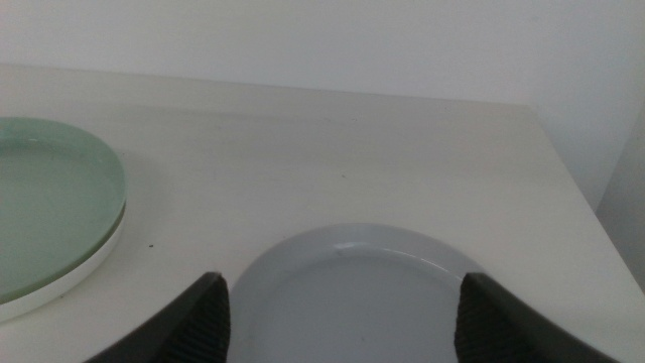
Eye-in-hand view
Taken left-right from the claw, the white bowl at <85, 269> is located 0.169 m left.
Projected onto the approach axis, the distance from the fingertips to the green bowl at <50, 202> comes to 0.254 m.
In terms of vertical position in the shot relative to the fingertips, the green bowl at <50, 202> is further up.
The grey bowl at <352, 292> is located 0.196 m from the end effector's fingertips.
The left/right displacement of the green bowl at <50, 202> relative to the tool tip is 0.236 m left.
